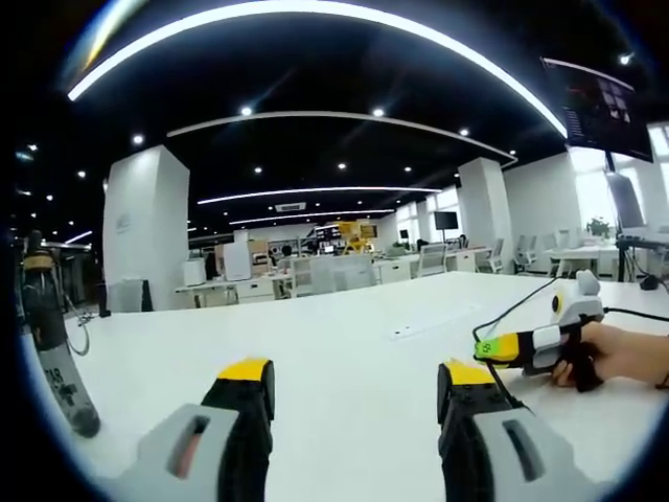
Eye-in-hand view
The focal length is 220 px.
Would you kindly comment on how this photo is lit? The scene is brightly lit by curved and straight strip lights and small ceiling spotlights, with daylight coming through the windows on the right.
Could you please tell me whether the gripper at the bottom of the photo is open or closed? It is open.
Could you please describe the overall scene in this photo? The photo shows a bright, open-plan office with a dark ceiling, seen across a large white table. A dark bottle stands on the left, and on the right a person's hand holds a device with yellow and green parts and a black cable. Desks, chairs, monitors and white pillars fill the background.
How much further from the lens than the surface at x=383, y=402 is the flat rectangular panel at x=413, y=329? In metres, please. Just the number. 0.23
